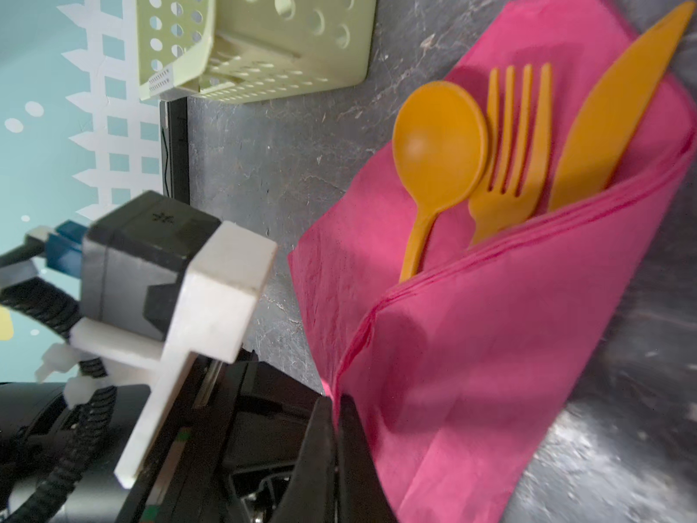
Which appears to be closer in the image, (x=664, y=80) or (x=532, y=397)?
(x=664, y=80)

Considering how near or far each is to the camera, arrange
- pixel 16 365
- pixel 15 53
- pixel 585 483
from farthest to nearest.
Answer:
pixel 16 365 → pixel 15 53 → pixel 585 483

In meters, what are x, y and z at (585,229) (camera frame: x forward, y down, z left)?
(0.086, -0.009, -0.068)

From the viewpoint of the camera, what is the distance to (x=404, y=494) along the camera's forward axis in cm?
14.1

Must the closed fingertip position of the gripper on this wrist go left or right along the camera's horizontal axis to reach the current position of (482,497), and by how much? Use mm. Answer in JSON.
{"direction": "right", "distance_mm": 57}

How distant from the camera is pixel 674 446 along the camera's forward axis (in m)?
0.083

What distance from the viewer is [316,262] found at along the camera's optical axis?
197mm

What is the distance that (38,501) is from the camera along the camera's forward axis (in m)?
0.098

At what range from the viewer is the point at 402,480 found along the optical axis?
0.139 metres

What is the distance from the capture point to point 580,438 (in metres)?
0.098

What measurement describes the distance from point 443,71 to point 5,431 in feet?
0.755

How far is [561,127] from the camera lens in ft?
0.298

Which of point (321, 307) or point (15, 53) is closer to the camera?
point (321, 307)

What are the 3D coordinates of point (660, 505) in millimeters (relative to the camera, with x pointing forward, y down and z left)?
(84, 61, -83)

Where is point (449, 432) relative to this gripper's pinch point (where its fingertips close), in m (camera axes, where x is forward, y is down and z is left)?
(0.027, 0.018, -0.046)

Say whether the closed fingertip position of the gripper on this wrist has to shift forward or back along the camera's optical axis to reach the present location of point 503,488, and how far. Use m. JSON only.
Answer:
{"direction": "forward", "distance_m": 0.018}

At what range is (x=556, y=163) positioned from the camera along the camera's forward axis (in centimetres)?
9.3

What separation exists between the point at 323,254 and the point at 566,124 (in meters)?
0.136

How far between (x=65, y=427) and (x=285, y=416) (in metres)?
0.094

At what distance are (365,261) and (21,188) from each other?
0.637m

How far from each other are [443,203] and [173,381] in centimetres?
11.2

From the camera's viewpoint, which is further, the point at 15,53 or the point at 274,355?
the point at 15,53

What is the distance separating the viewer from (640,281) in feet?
0.277

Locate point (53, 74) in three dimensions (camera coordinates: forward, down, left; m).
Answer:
(0.442, -0.283, 0.479)

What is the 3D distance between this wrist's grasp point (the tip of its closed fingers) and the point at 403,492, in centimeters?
7.6

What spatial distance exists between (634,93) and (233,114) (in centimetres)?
31.2

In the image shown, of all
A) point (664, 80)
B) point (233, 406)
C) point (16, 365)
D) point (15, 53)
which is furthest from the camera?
point (16, 365)
